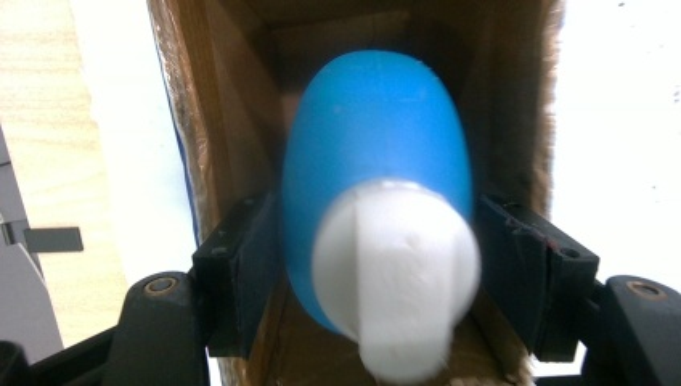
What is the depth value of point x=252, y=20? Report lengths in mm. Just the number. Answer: 175
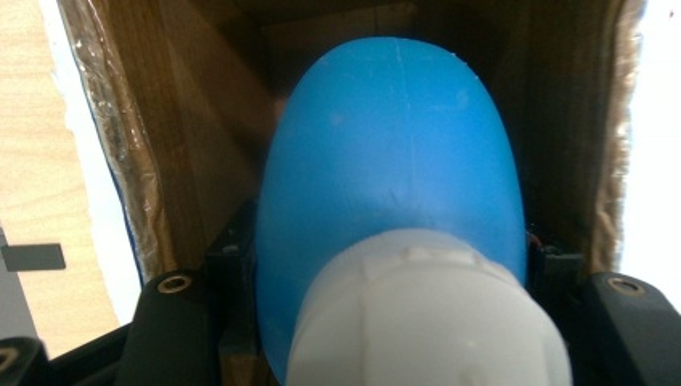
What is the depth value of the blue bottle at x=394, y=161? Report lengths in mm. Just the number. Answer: 69
